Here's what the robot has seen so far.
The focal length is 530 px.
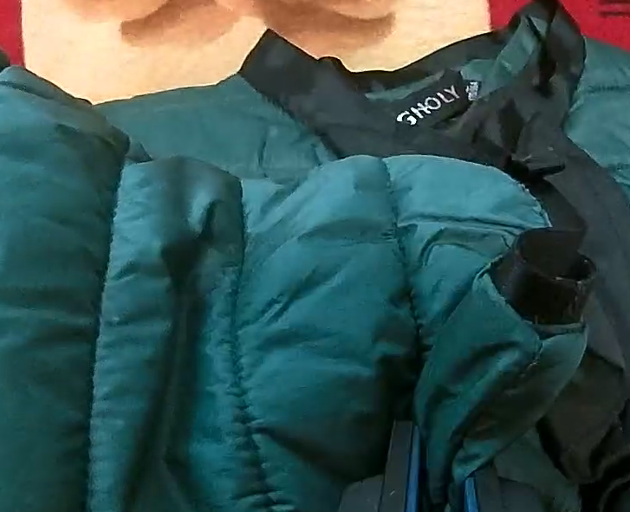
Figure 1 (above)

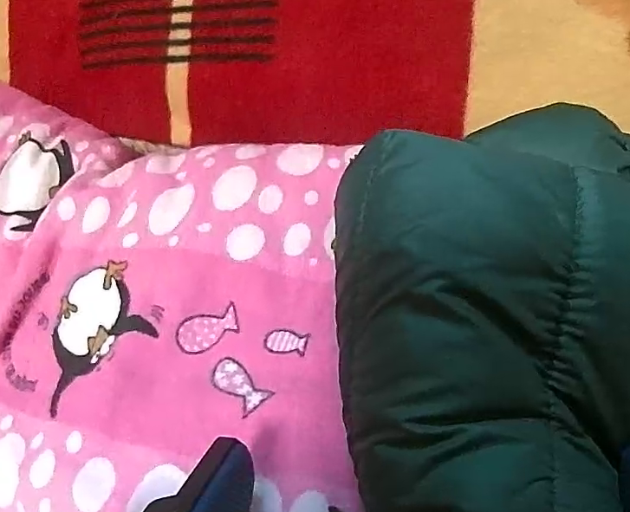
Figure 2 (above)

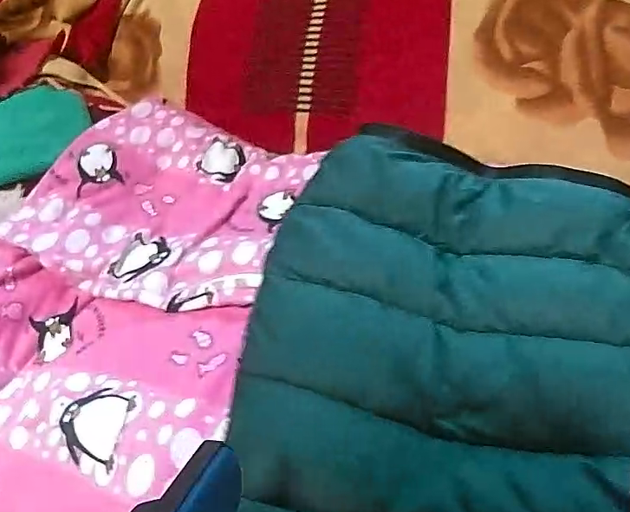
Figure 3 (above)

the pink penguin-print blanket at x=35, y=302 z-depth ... 36.6cm
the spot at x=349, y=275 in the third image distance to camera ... 20.7cm
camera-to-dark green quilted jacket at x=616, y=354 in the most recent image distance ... 16.4cm
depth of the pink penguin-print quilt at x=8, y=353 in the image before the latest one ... 17.9cm
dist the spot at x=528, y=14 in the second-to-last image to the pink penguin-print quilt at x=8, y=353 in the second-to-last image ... 23.8cm
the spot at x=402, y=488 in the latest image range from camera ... 14.9cm
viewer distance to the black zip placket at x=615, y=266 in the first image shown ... 17.6cm
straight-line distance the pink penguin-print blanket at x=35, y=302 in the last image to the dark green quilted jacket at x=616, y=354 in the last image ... 37.7cm
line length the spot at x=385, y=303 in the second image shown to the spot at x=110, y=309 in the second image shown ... 11.3cm
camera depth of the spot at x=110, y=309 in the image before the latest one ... 17.8cm
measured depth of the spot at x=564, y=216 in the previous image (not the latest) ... 10.5cm
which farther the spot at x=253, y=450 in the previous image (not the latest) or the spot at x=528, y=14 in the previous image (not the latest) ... the spot at x=528, y=14 in the previous image (not the latest)
